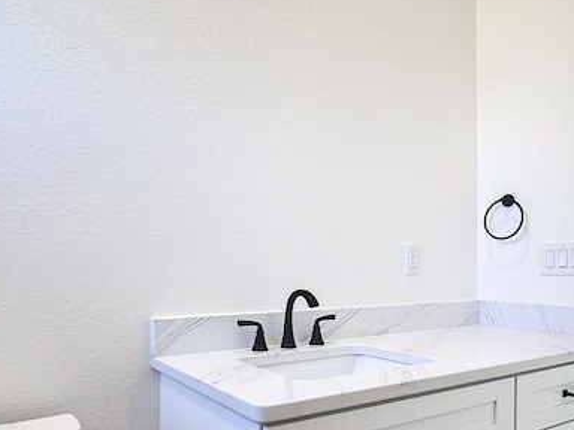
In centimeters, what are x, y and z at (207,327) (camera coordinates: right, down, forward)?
(-22, 31, 131)

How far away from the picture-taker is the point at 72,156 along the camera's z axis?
120cm

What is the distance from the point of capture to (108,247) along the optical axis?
1220 millimetres

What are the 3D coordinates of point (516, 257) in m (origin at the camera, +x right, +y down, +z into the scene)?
(0.85, 0.16, 1.87)

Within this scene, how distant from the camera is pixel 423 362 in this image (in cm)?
122

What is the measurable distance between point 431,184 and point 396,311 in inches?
19.8

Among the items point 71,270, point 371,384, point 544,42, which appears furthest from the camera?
point 544,42

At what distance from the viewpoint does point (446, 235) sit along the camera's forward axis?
1.91 metres

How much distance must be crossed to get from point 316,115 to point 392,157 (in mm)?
345

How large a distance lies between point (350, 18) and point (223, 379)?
50.4 inches

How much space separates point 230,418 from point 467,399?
55cm

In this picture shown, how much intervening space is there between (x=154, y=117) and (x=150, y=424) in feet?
2.63

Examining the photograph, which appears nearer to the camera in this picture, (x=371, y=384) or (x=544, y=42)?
(x=371, y=384)

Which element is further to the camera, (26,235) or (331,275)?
(331,275)

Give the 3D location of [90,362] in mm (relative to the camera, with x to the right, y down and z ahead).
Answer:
(-479, 359, 1165)

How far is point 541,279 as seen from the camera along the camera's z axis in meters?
1.78

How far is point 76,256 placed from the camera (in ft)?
3.86

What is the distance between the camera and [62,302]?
1.14 meters

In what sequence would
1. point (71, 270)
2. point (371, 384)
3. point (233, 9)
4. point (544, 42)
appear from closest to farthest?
point (371, 384)
point (71, 270)
point (233, 9)
point (544, 42)

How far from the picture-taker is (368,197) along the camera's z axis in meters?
1.71

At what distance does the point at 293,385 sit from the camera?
0.94 m

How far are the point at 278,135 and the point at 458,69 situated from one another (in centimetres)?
89
